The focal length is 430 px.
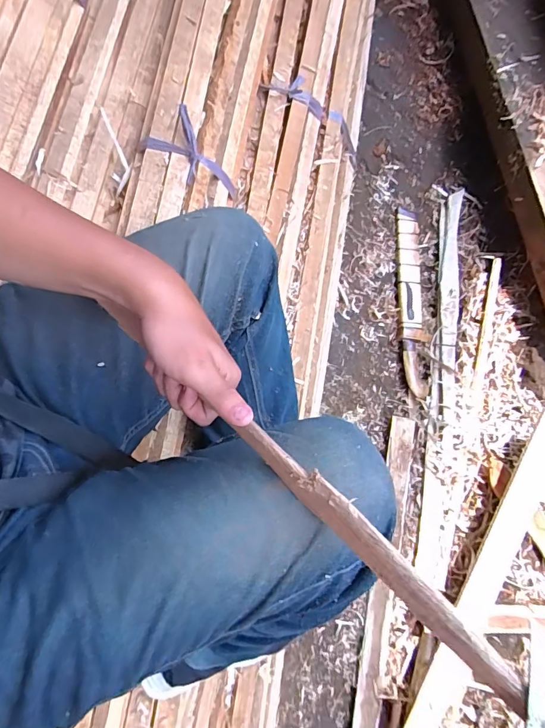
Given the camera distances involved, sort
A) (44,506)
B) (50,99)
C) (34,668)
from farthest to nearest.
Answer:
1. (50,99)
2. (44,506)
3. (34,668)

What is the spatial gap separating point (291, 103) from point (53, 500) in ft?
2.402

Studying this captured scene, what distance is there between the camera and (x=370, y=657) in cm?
89.1

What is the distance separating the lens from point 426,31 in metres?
1.165

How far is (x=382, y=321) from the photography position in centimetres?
103.1

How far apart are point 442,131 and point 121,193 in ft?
3.067

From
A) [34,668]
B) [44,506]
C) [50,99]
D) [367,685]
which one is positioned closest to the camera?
[34,668]

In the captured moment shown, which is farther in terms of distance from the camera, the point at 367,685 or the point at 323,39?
the point at 367,685

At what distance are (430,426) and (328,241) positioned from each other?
471 mm

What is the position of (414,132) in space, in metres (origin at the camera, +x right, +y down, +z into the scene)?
(0.373, -0.604, 1.115)

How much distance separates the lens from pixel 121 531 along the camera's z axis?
30.3cm

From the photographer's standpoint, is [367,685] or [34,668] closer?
[34,668]

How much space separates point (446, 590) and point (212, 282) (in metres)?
0.822

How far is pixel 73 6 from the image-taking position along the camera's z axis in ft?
2.218

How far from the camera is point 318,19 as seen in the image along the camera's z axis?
76.6 centimetres

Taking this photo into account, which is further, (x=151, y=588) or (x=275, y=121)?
(x=275, y=121)

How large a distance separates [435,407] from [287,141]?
0.642 metres

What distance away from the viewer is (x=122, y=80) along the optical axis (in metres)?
0.673

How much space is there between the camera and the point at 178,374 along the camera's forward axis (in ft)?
0.987

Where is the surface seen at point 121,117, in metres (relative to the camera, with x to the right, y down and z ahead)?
(-0.234, -0.382, 0.662)

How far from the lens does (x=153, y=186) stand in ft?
1.915

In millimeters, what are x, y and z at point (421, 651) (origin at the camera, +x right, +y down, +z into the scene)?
(308, 593, 881)

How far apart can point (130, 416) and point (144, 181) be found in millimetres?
341
